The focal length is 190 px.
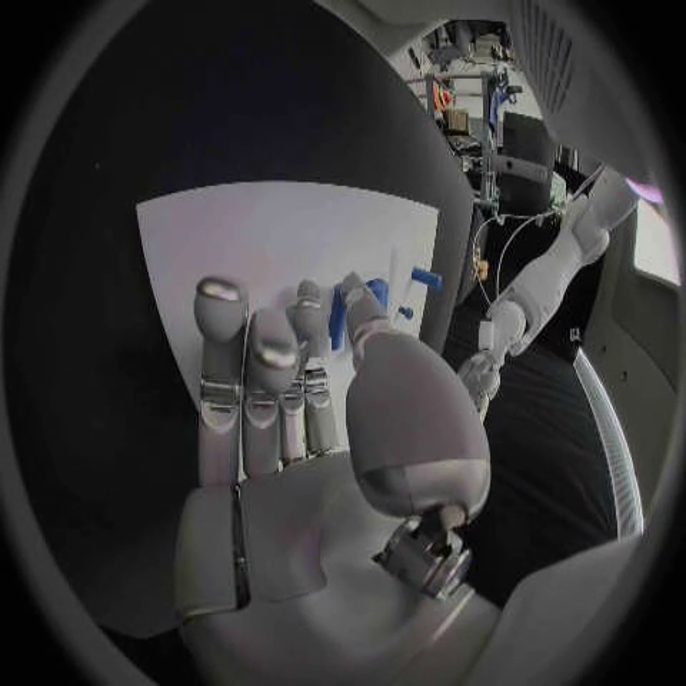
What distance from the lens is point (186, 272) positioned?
82 mm

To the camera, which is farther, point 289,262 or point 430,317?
point 430,317

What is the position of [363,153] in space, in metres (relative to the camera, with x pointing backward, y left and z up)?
(-0.141, -0.024, 0.136)

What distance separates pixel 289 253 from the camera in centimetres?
12.5

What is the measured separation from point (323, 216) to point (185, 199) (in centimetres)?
9.5

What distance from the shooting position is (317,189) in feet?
0.41

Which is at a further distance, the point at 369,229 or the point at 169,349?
the point at 369,229

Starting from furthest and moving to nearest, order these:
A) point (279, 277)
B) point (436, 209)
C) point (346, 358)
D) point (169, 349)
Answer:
1. point (436, 209)
2. point (346, 358)
3. point (279, 277)
4. point (169, 349)

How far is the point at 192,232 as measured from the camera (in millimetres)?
78

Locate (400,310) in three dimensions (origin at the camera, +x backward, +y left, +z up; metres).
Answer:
(-0.260, -0.089, 0.035)

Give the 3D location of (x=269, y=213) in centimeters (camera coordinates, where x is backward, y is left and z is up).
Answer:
(-10.6, 4.2, 6.4)

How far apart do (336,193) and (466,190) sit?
0.51 m

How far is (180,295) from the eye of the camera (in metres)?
0.08

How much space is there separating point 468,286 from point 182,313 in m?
1.80

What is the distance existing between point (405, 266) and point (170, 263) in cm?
25.2

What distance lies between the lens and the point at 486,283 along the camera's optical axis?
2220 mm

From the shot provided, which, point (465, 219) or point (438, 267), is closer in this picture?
point (438, 267)

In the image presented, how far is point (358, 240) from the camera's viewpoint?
0.17 metres

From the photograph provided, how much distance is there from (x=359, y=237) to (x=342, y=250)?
23 millimetres

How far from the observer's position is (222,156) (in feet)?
0.24

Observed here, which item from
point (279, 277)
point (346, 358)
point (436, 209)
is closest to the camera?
point (279, 277)

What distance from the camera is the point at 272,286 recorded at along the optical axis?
0.406 ft
